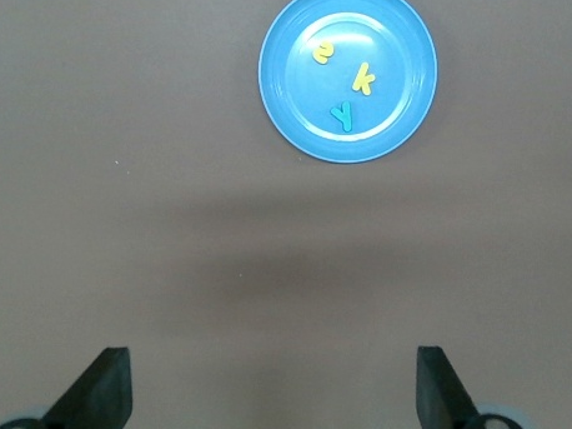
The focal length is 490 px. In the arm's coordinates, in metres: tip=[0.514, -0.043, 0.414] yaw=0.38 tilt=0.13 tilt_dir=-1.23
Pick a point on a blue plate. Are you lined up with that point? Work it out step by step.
Blue plate: at (347, 65)
Going straight down, the gripper lands at: (299, 151)
Gap right in the image ≈ 0.058 m
Gap up in the image ≈ 0.099 m
Image right, in the arm's axes = (cos(yaw), sin(yaw)) = (cos(0.38), sin(0.38)) = (0.929, 0.371)
Image up, in the arm's axes = (-sin(yaw), cos(yaw)) = (-0.371, 0.929)
Move = gap right × image right + gap up × image up = 0.058 × (0.929, 0.371) + 0.099 × (-0.371, 0.929) = (0.017, 0.113) m
Goal = tip + move = (0.514, -0.043) + (0.017, 0.113) = (0.531, 0.070) m
Distance to move = √(0.017² + 0.113²) = 0.114 m
Lined up (within 0.02 m)? 0.114 ≥ 0.02, so no
